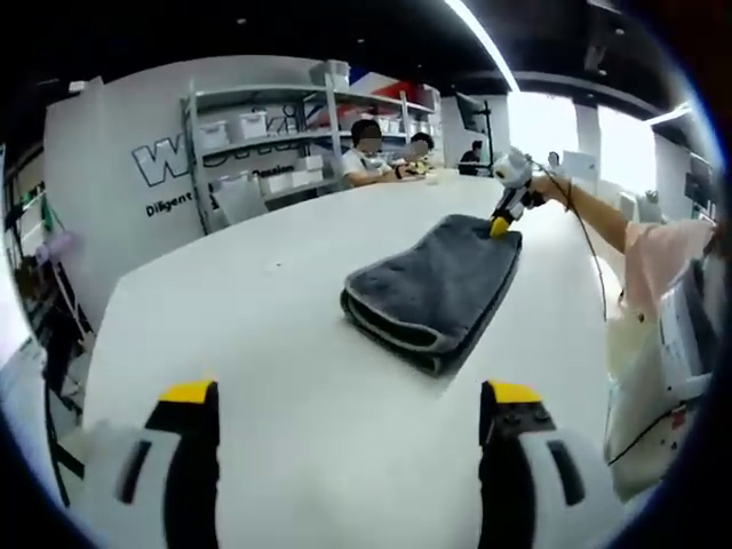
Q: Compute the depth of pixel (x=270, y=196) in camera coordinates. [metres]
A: 2.095 m
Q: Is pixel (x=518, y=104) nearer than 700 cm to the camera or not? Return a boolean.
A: True
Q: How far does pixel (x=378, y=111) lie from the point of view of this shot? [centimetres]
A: 352.8 cm
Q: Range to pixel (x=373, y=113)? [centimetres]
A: 348.3 cm
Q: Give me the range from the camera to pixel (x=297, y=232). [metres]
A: 0.668 m
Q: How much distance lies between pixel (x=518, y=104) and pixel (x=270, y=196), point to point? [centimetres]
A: 569.8 cm
